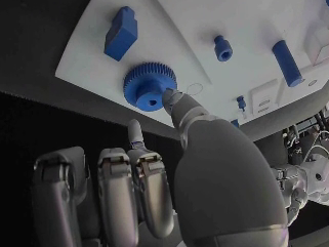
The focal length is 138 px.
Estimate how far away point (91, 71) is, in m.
0.11
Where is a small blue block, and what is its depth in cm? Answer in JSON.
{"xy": [119, 32], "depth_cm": 6.6}
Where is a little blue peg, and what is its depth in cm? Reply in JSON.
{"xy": [225, 46], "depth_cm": 9.0}
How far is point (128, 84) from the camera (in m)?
0.13
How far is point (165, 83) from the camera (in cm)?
13.6
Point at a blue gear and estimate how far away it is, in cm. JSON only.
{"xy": [149, 85], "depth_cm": 12.9}
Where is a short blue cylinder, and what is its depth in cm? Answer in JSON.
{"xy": [287, 63], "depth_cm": 9.8}
